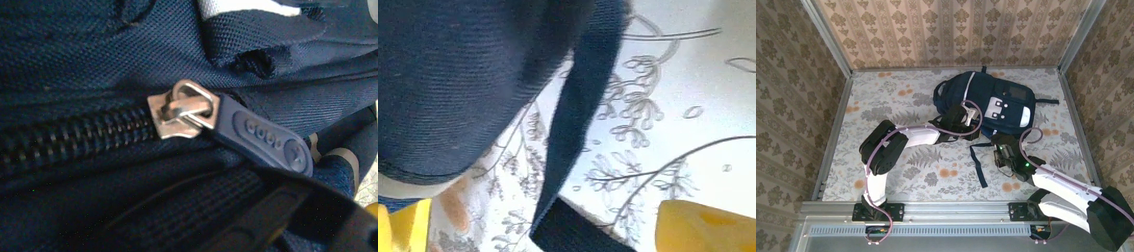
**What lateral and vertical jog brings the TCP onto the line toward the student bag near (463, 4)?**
1.1 centimeters left / 5.0 centimeters up

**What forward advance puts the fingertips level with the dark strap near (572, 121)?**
approx. 7.2 centimeters

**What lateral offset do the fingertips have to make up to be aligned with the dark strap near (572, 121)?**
2.1 centimeters right

